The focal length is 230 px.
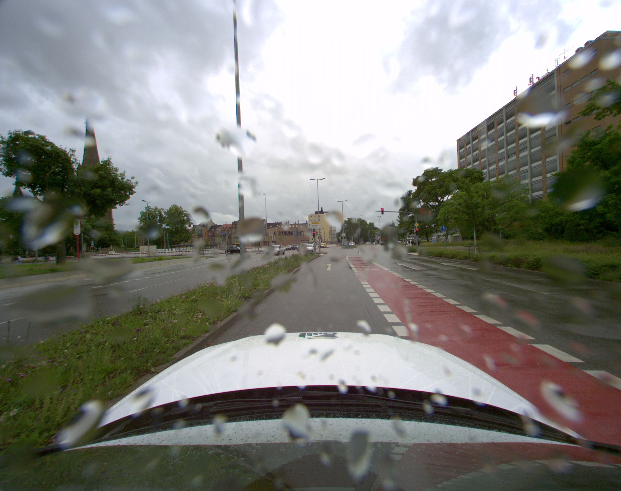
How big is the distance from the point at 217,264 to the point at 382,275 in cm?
1536

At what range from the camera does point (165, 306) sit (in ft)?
16.7

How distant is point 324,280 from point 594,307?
743cm

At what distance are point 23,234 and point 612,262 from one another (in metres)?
122

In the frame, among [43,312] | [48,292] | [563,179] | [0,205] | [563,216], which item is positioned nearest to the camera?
[43,312]

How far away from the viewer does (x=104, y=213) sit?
22.5 metres

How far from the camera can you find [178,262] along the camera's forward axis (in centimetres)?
2280

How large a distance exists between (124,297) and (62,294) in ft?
13.5

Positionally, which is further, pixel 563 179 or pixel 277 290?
pixel 563 179

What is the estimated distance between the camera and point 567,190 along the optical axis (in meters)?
13.9

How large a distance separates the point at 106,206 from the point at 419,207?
193ft

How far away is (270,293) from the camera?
283 inches

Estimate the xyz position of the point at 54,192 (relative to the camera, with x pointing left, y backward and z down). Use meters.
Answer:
(23.13, -20.69, -4.50)

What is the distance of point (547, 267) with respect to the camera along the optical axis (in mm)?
10290

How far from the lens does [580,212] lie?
552 inches

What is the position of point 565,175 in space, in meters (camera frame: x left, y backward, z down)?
(-16.51, -15.31, -4.45)

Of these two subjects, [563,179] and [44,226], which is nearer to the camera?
[563,179]

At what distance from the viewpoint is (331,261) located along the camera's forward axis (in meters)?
19.1

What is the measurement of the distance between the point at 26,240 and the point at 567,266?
4648 inches

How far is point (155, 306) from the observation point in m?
4.77

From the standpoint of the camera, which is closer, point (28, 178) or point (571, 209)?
point (571, 209)

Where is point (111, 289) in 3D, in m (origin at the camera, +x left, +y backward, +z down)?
(8.29, -9.45, 1.82)

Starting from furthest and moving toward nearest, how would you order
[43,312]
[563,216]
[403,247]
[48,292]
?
[403,247], [563,216], [48,292], [43,312]
